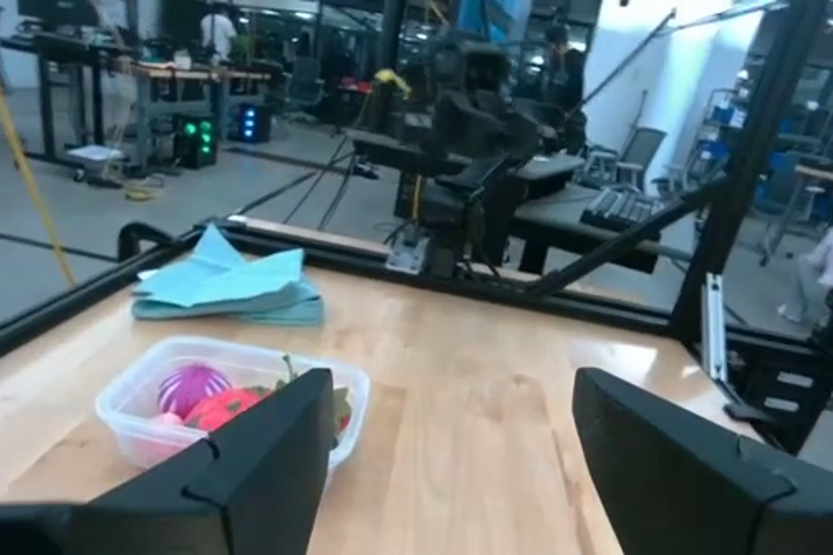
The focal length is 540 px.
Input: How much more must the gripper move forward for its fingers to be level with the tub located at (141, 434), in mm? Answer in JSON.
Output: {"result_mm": 195}
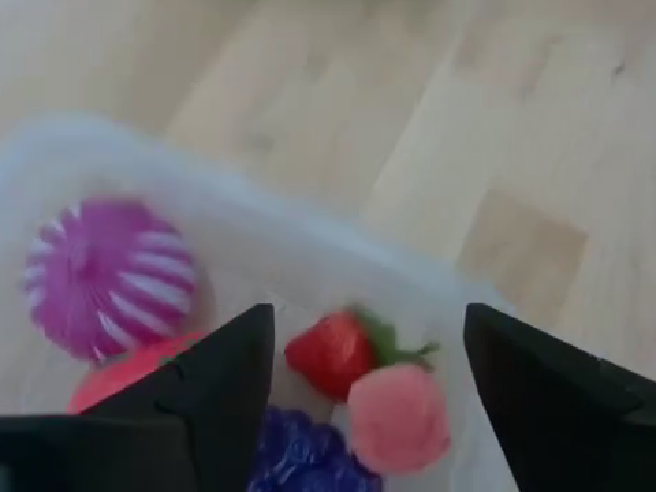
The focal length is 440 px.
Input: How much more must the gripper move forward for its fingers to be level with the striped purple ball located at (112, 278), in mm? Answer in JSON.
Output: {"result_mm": 25}
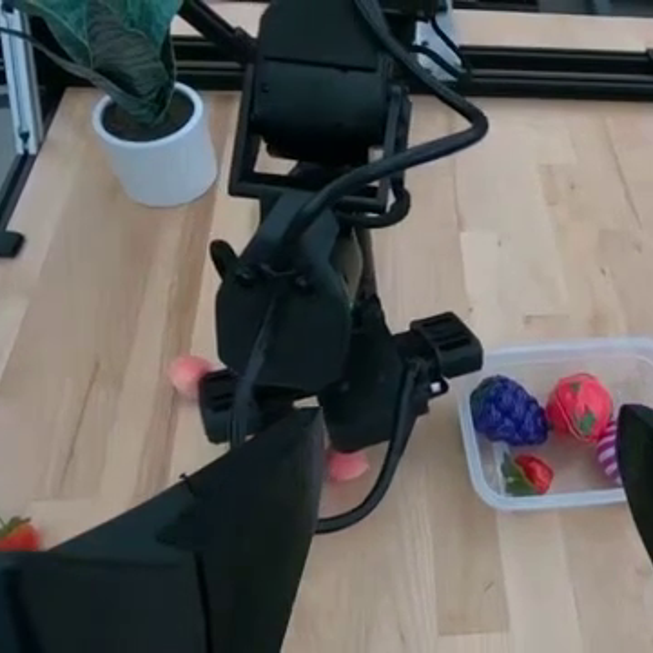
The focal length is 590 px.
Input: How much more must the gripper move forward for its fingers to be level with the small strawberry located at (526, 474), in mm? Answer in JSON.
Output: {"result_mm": 257}
